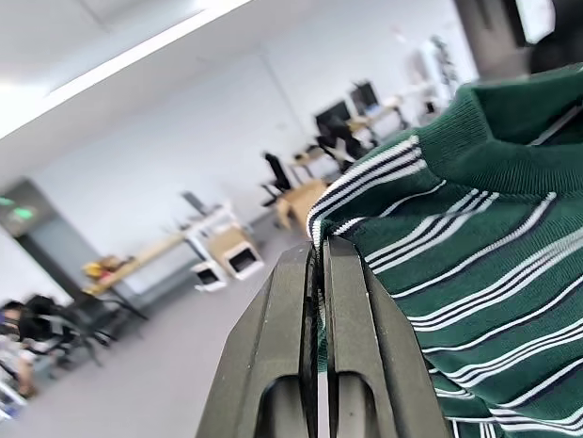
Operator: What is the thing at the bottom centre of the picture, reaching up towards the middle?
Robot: It is a dark two-jawed gripper.
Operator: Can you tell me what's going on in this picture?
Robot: A gripper is holding a green, striped piece of clothing by its edge in a tilted view of a bright room with desks and chairs in the background.
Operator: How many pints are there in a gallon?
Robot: There are eight pints in a gallon.
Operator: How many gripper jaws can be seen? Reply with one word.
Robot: Two
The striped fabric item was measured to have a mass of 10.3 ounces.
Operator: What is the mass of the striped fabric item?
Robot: 10.3 ounces
Operator: which of the surface at 518,84 and the surface at 339,277 does the camera see from farther away
Robot: The surface at 518,84 is deeper.
